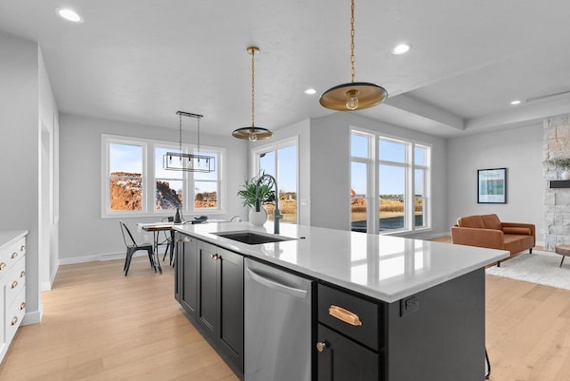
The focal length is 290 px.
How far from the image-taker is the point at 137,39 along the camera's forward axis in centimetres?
278

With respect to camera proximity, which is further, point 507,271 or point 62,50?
point 507,271

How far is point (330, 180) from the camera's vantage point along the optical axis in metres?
5.76

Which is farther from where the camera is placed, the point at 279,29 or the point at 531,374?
the point at 279,29

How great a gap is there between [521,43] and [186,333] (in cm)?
417

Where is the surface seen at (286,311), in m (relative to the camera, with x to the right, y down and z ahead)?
(0.01, 0.58, 1.39)

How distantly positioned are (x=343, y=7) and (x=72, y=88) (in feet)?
12.3

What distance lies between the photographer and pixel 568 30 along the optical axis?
8.76 ft

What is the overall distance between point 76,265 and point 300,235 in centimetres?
467

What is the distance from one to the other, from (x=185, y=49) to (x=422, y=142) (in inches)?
259

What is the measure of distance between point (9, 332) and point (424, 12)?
404 cm

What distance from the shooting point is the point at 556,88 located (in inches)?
205

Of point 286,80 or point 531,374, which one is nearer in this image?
point 531,374

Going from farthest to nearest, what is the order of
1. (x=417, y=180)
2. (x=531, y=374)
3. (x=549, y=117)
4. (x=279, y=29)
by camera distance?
(x=417, y=180)
(x=549, y=117)
(x=279, y=29)
(x=531, y=374)

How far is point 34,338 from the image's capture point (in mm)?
2431

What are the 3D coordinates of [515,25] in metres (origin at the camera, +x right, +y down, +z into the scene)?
(2.02, -1.44, 2.59)

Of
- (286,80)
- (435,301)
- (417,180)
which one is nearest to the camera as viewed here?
(435,301)

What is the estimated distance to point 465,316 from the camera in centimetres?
136

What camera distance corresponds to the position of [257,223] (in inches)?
113

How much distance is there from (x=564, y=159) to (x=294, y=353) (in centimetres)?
748

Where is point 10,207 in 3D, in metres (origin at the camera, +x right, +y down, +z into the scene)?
(-2.50, 0.16, 2.63)

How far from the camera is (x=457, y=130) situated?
732 centimetres

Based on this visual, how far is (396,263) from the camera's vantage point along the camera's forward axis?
1323 millimetres
